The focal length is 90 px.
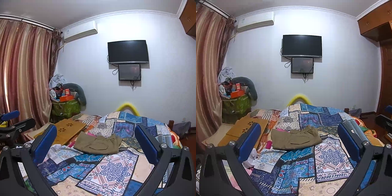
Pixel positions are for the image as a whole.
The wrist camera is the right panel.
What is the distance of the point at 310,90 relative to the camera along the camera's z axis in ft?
5.808

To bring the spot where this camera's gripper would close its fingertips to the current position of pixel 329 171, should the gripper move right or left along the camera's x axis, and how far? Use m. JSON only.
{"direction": "right", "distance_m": 0.128}

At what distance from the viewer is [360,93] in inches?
69.67

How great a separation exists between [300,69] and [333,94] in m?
0.839

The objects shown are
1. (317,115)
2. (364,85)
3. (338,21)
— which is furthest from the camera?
(364,85)

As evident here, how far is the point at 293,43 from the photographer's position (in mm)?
1487

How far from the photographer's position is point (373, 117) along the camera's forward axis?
5.655ft

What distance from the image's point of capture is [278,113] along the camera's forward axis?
116.7 centimetres

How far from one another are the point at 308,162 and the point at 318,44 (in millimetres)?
1771

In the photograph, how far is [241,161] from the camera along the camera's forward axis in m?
0.064

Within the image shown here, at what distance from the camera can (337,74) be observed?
1.677 meters

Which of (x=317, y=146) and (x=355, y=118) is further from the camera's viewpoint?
(x=355, y=118)

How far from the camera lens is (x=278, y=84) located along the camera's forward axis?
1.749 m

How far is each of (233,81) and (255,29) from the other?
1.199 meters

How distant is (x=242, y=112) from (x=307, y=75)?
1.373 meters

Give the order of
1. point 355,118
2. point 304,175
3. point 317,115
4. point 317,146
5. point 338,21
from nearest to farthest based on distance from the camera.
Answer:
point 304,175
point 317,146
point 355,118
point 317,115
point 338,21

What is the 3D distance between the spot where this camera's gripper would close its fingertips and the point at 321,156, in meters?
0.377

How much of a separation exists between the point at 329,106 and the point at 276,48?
161.0 centimetres

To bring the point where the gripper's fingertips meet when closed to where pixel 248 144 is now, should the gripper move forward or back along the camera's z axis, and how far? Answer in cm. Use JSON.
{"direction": "back", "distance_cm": 4.7}

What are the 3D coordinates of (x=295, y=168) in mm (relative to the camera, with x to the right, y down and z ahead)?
(0, 319, 327)

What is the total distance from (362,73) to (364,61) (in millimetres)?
335

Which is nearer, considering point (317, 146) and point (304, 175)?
point (304, 175)

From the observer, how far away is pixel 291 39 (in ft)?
4.821

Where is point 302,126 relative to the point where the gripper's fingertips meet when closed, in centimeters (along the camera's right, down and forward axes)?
(6.4, 22.2, 65.9)

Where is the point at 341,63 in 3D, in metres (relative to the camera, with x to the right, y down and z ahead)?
(0.954, -0.706, 1.620)

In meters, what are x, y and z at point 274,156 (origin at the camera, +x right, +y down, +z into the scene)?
(-0.109, 0.323, 0.428)

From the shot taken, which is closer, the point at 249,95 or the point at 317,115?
the point at 317,115
